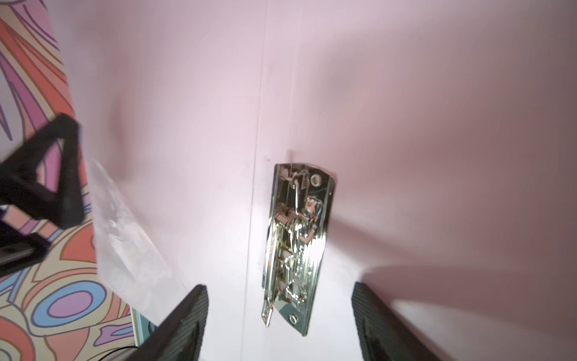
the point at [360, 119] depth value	8 cm.
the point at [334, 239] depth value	10 cm.
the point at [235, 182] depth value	14 cm.
